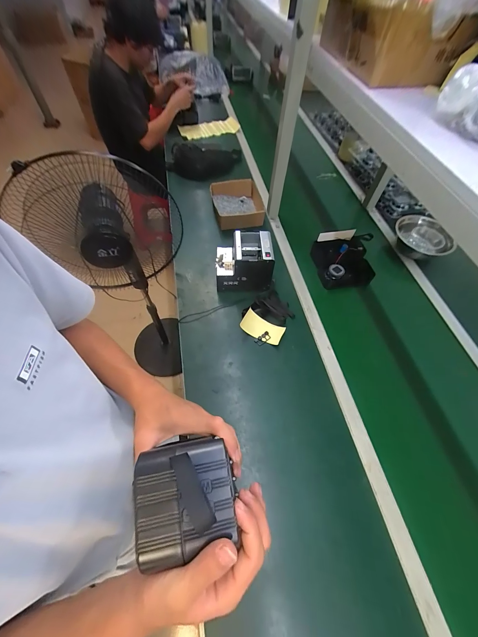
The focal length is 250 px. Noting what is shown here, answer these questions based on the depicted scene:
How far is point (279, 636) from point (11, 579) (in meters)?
0.495

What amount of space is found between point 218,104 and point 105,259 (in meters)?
1.824

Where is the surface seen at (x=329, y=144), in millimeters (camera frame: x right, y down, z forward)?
(525, -1010, 1473)

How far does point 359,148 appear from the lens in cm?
112.8

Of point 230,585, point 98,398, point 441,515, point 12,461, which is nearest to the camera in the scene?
point 12,461

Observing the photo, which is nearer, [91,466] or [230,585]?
[230,585]

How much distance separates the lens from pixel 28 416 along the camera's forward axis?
0.712 ft

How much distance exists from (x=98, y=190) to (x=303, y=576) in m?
1.054

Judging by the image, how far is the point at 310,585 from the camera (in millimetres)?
489

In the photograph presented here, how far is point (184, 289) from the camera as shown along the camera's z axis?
2.795 ft

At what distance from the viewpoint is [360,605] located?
1.544ft

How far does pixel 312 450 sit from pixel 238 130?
175.9 centimetres

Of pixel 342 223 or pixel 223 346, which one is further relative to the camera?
pixel 342 223

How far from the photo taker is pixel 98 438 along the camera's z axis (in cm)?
29.1

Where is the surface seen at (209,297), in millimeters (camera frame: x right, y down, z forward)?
(-98, -68, 842)

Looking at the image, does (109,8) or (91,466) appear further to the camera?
(109,8)

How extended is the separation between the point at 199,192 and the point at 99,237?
646 mm

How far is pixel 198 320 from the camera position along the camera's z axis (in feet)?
2.600

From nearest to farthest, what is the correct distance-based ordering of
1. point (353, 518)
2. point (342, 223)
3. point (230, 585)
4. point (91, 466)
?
1. point (230, 585)
2. point (91, 466)
3. point (353, 518)
4. point (342, 223)

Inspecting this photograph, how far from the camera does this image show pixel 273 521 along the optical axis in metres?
0.551

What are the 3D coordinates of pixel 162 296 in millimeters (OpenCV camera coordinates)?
(-528, -153, 1756)

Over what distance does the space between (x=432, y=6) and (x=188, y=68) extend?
2358 mm

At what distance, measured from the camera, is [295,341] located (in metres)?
0.762
